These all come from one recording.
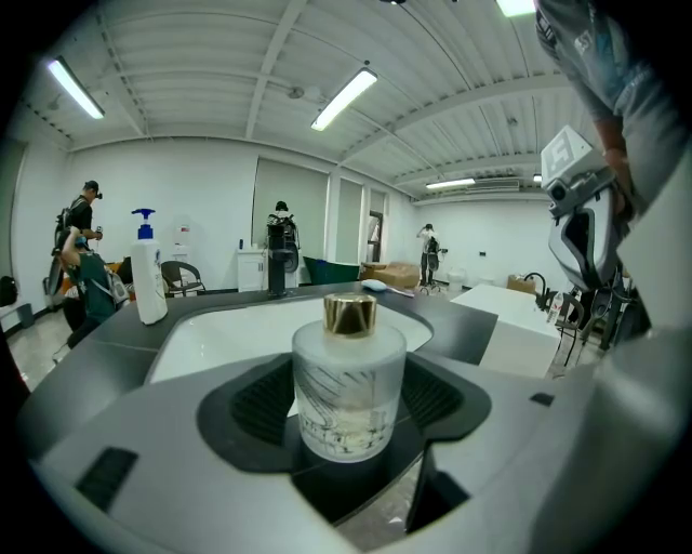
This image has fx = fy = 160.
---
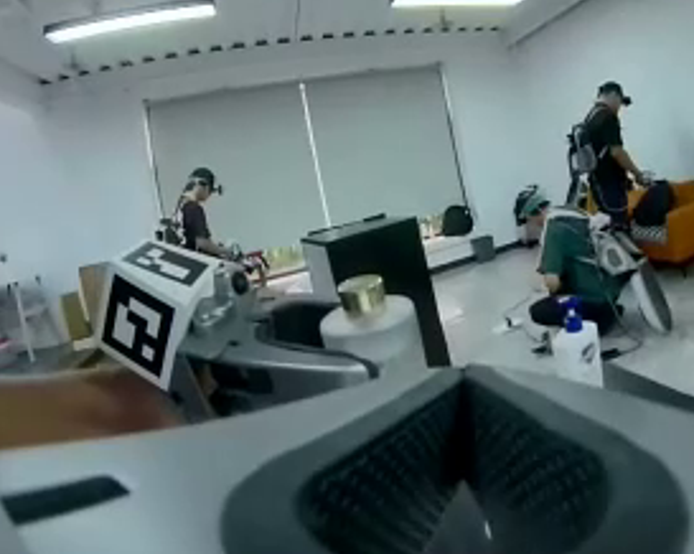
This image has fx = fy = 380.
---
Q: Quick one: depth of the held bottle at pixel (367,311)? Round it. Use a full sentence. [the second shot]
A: The distance between the lens and the held bottle at pixel (367,311) is 0.3 m.
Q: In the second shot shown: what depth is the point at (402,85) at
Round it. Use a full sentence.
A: The distance from the camera to the point at (402,85) is 4.1 m.
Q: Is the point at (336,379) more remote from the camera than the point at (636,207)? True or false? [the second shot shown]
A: False
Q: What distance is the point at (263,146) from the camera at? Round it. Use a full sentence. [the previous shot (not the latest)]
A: From the lens, the point at (263,146) is about 2.3 m away.
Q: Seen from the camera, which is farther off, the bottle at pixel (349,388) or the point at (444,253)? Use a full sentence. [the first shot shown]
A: From the camera's viewpoint, the farther of the bottle at pixel (349,388) and the point at (444,253) is the point at (444,253).
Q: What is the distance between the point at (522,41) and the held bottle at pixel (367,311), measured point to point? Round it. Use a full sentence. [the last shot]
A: The held bottle at pixel (367,311) lies at a distance from the point at (522,41) of about 4.8 m.
